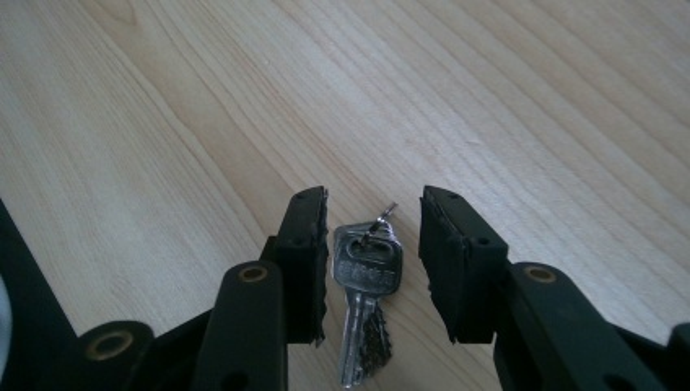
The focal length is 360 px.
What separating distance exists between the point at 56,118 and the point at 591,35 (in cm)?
23.8

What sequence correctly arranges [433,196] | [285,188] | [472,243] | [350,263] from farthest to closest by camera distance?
1. [285,188]
2. [350,263]
3. [433,196]
4. [472,243]

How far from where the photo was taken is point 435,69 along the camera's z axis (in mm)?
143

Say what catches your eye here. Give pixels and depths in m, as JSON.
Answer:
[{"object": "silver key", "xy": [366, 271], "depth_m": 0.123}]

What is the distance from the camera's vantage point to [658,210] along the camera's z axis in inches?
4.83

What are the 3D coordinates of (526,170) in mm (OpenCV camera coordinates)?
(68, -9, 132)

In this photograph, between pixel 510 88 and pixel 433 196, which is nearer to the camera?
pixel 433 196

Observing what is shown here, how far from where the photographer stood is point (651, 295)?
0.389 feet

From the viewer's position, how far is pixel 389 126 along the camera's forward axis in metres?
0.142

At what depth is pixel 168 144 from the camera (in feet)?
0.513

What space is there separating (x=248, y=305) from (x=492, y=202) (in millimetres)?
102

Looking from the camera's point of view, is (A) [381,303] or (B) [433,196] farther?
(A) [381,303]

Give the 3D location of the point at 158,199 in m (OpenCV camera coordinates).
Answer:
(-0.080, 0.002, 0.152)

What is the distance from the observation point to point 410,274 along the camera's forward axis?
0.131m

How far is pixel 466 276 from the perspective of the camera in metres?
0.072

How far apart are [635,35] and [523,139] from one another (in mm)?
59

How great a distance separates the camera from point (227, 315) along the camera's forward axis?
0.193 feet

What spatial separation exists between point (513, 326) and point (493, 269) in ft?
0.039
